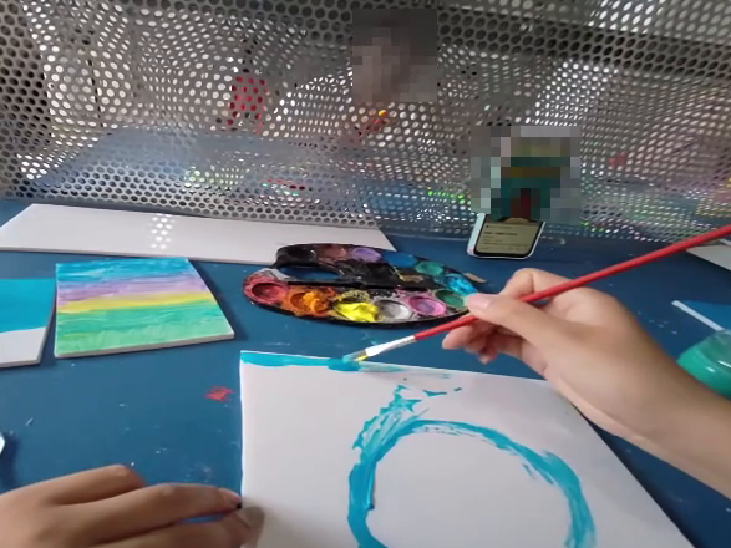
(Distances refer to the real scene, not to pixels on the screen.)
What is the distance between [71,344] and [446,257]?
1.348 ft

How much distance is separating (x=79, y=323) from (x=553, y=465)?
0.970ft

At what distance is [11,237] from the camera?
310mm

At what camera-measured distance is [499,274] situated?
0.521 metres

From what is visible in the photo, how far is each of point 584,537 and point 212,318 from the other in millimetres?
243

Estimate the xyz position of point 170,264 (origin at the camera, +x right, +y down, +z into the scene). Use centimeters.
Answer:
(-17.0, -1.2, 32.6)

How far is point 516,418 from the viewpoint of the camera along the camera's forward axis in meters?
0.261

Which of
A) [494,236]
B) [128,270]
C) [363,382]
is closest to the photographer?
[363,382]

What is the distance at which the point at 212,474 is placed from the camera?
169 millimetres

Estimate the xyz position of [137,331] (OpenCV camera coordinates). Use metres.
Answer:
(-0.149, 0.050, 0.236)

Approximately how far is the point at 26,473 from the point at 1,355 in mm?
94

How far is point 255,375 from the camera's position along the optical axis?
0.232 metres

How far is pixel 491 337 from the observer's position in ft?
0.861

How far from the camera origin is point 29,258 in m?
0.286

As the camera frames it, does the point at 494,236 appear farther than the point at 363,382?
Yes

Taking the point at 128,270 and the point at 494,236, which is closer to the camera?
the point at 128,270

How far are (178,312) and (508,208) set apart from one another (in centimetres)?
41.2

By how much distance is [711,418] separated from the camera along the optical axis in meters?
0.199

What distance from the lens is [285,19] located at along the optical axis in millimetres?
5892

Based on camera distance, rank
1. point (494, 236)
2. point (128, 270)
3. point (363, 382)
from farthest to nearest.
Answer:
1. point (494, 236)
2. point (128, 270)
3. point (363, 382)

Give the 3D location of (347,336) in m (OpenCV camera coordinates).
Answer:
(-0.015, 0.061, 0.301)

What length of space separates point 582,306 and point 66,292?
12.68 inches
